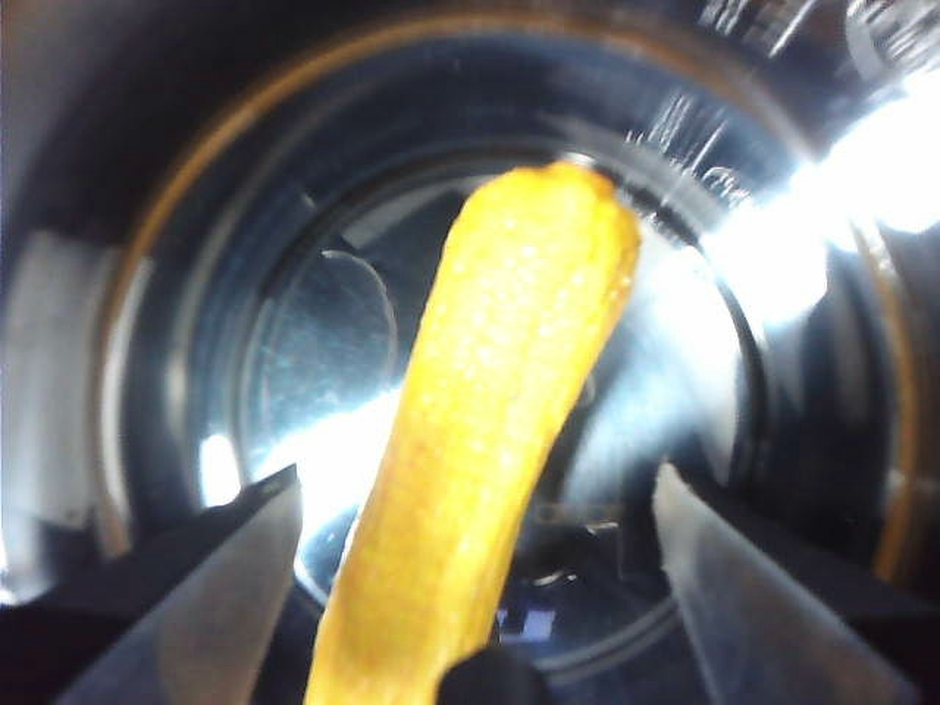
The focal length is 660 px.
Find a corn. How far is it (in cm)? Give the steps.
Position in the image: (533, 279)
Endpoints: (395, 419), (540, 467)
Size in the image = √((540 - 395)² + (467 - 419)²) = 153 px
Physical size ≈ 3.0 cm
Distance from the camera = focal length × physical size / size in the image = 660 × 3.0 / 153 = 12.9 cm
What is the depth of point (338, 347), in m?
0.176
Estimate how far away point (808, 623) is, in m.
0.084
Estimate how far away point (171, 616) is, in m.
0.083
